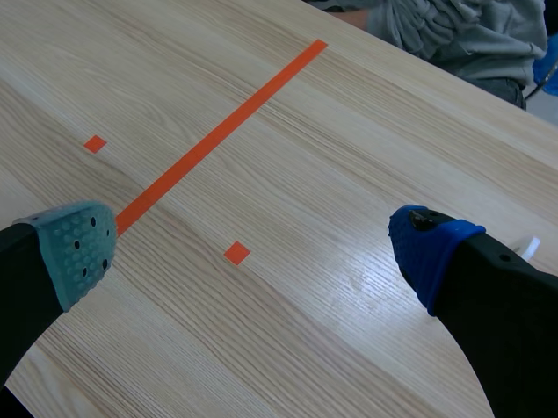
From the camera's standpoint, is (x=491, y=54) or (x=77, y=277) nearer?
(x=77, y=277)

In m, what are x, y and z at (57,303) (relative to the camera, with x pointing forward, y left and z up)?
(0.090, 0.058, -0.025)

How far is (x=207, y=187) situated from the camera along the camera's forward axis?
38.6cm

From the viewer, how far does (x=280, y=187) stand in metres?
0.390

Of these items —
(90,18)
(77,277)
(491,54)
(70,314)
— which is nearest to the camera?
(77,277)

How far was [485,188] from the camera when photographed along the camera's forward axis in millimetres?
401

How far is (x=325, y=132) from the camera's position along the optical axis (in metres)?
0.430

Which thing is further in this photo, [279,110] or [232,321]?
[279,110]

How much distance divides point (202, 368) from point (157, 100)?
0.325 metres

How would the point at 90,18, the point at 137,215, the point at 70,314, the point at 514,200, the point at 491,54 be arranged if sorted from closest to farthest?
the point at 70,314 < the point at 137,215 < the point at 514,200 < the point at 90,18 < the point at 491,54

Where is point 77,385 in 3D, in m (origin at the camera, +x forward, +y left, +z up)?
(0.291, 0.171, -0.150)

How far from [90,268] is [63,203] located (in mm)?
322

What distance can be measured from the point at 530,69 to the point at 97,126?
0.677 metres

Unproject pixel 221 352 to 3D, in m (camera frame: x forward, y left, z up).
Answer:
(0.308, 0.051, -0.129)

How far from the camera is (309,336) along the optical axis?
0.317 metres

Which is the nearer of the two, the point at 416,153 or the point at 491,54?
the point at 416,153

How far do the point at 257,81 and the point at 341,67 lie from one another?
0.405 ft

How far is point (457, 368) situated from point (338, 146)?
0.870ft

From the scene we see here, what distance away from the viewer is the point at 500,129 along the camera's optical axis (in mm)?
444

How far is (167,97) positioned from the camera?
17.50 inches

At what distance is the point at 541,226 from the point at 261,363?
1.127ft

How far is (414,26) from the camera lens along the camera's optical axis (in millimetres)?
638

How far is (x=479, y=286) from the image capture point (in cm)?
7.7
